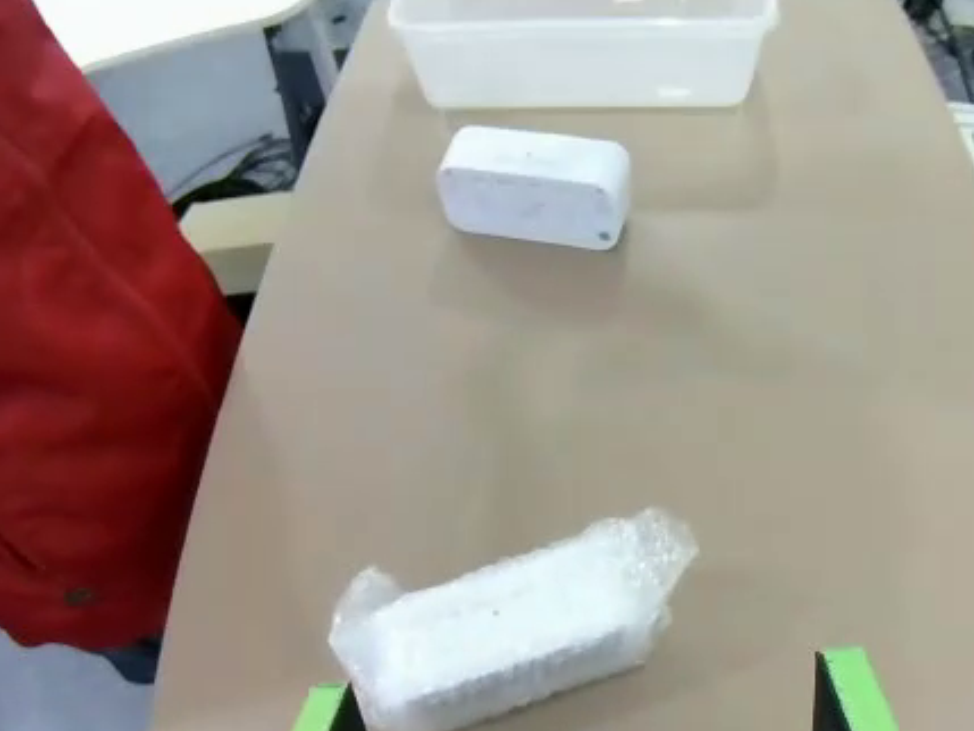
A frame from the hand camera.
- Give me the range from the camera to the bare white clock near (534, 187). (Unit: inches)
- 22.1 inches
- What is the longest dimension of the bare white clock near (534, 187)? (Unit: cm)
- 14.0 centimeters
